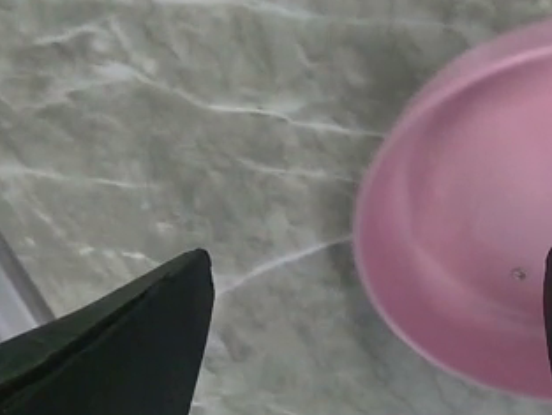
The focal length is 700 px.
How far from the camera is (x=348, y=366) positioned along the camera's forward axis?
223 mm

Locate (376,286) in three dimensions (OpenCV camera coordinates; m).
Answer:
(0.025, 0.020, 0.173)

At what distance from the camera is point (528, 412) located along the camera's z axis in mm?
215

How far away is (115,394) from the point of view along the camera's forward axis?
0.108 metres

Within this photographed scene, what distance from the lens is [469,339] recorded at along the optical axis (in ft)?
0.622

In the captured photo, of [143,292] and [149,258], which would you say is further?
[149,258]

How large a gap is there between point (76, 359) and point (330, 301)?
4.87 inches

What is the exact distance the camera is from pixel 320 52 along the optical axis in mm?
176

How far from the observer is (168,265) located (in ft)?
0.462

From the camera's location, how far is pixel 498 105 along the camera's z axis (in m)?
0.153

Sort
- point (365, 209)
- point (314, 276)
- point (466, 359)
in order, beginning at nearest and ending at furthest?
point (365, 209) → point (466, 359) → point (314, 276)

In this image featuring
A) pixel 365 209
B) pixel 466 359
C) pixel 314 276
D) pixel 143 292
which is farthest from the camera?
pixel 314 276

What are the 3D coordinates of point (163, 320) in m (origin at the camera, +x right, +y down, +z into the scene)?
(-0.019, 0.020, 0.127)

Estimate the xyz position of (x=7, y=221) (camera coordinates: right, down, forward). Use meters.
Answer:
(-0.080, 0.004, 0.228)

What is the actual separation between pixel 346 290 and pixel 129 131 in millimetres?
77

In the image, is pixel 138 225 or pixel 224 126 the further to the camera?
pixel 138 225

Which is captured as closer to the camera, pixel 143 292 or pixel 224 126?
pixel 143 292

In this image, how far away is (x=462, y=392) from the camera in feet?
0.713

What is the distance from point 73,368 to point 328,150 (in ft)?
0.353

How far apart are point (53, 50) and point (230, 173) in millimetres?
57

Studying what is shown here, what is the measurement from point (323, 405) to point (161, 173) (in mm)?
94

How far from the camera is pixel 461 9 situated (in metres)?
0.162

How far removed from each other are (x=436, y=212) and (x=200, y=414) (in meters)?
0.119
